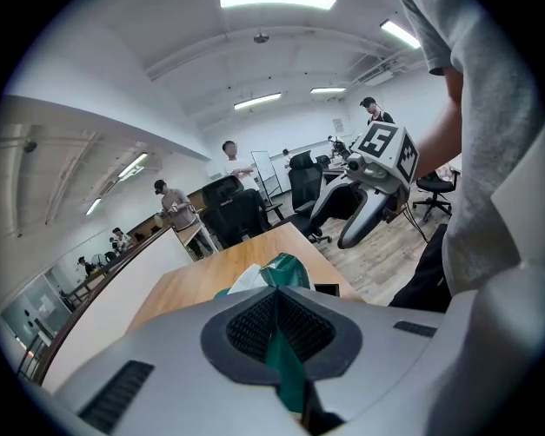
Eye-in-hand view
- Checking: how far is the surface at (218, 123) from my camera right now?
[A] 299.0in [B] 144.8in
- B
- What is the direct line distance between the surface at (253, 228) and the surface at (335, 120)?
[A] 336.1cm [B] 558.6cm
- B
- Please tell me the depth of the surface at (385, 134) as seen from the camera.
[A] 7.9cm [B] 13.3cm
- B
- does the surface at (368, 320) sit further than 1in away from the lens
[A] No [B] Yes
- B
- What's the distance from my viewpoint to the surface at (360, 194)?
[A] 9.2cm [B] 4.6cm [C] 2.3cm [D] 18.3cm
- D
